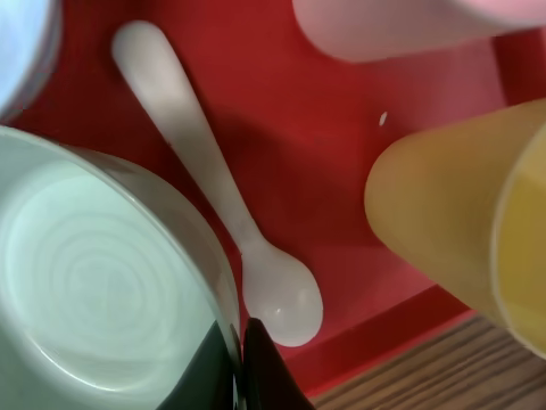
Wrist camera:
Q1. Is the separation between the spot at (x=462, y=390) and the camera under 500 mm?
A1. Yes

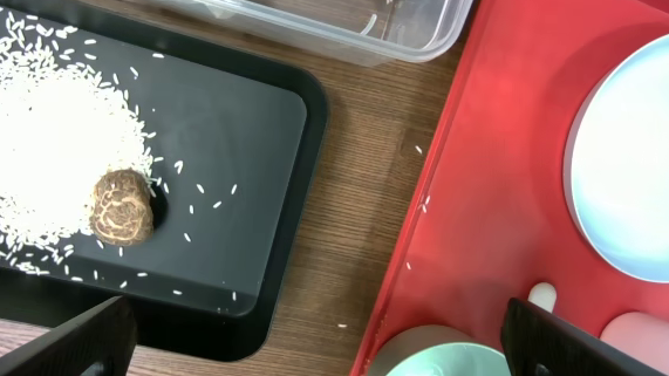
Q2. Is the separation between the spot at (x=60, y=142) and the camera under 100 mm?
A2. No

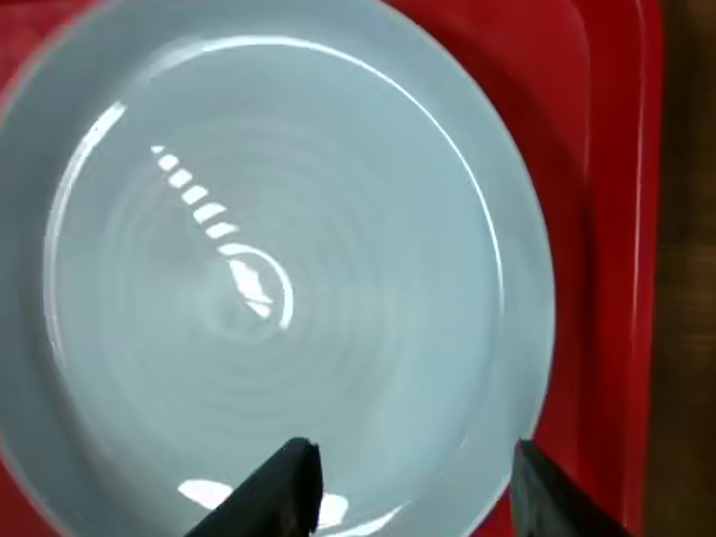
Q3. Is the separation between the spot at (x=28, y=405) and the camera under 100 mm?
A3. No

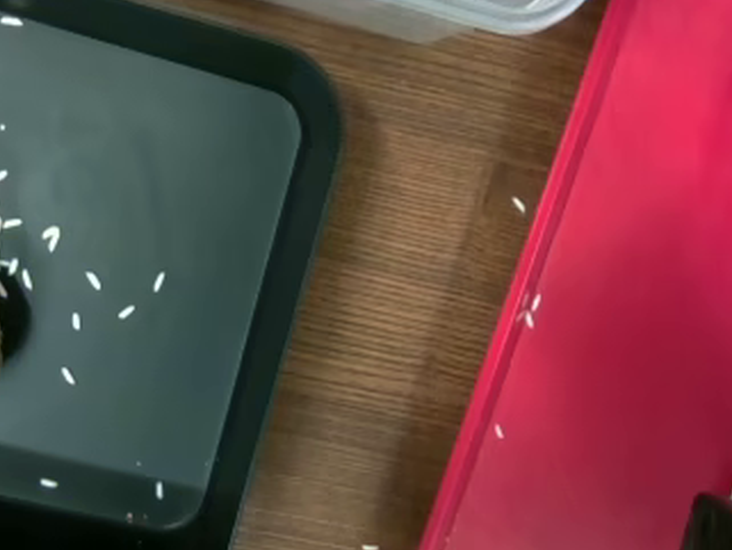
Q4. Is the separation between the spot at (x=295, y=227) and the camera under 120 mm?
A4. No

